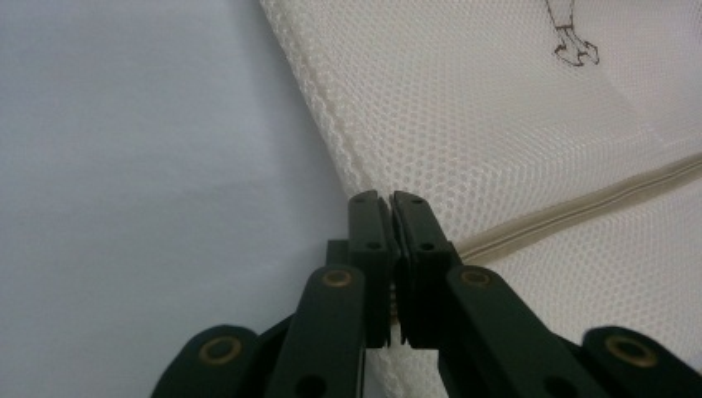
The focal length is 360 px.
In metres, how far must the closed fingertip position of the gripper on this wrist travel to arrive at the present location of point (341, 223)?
0.018

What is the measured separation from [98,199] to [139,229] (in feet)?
0.049

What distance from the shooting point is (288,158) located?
0.427 ft

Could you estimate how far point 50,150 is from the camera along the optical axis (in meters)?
0.106

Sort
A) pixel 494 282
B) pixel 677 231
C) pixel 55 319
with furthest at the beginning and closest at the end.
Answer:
pixel 677 231 > pixel 55 319 > pixel 494 282

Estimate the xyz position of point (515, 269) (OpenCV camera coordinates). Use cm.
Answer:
(7.5, 3.2, 16.3)

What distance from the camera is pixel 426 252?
75 mm

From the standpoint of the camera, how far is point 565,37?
0.736ft

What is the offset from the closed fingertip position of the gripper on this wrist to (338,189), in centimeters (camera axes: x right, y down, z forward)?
(-1.4, -1.1, 1.6)

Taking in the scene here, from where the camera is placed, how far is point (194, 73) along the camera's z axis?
0.426 ft

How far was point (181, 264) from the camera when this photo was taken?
113 mm

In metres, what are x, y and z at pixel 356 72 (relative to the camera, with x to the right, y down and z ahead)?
(0.002, -0.054, 0.154)

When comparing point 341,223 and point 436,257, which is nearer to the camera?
point 436,257

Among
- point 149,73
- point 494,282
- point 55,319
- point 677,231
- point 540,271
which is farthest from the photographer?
point 677,231

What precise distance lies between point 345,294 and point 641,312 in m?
0.199

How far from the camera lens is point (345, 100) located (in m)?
0.139

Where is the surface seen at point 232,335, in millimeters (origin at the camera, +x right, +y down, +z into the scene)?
(-19, 22, 58)

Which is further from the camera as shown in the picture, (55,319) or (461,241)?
(461,241)

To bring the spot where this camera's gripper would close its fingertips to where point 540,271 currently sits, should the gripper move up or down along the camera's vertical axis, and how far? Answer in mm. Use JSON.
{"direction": "down", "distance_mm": 26}

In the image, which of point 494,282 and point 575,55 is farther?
point 575,55

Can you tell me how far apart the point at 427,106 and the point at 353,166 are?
6.4 centimetres

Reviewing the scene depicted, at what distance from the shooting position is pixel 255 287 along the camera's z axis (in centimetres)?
12.0

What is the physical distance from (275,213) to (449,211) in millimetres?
68

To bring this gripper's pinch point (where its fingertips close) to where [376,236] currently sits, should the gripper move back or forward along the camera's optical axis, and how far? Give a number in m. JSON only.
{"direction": "back", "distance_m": 0.033}

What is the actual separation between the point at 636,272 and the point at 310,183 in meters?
0.186

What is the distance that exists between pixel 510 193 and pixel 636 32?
0.676 feet

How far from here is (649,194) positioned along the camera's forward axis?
0.702ft
